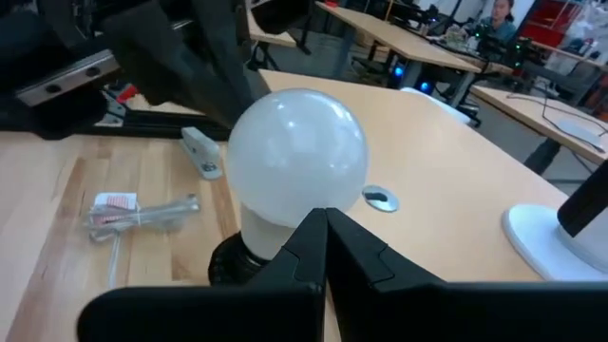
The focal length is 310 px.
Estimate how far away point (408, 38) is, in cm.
281.3
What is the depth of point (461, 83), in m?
2.902
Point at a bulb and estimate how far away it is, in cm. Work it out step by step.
Position in the image: (296, 158)
Edge pixels: (228, 178), (363, 134)
Span in pixels = √((363 - 228)² + (178 - 134)²) = 142 px
True span ≈ 6.0 cm
Depth = focal length × true span / span in pixels = 310 × 6.0 / 142 = 13.1 cm
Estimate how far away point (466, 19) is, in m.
3.382
